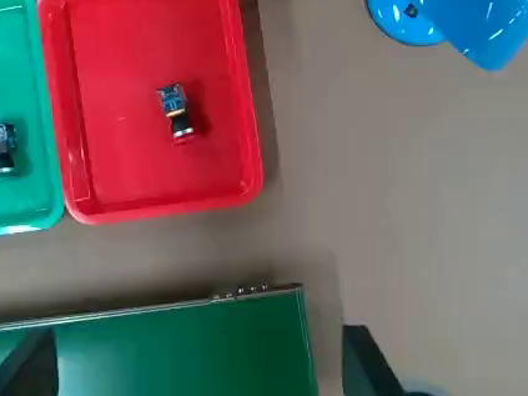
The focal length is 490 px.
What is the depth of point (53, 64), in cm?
63.5
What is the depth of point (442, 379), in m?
0.626
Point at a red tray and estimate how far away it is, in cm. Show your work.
Position in the image: (137, 26)
Edge pixels: (52, 100), (248, 73)
Size in pixels = √((248 - 52)² + (100 - 73)²) = 198 px
Real size ≈ 25.9 cm
Distance = focal length × real size / size in pixels = 490 × 25.9 / 198 = 64.1 cm
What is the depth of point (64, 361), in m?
0.601
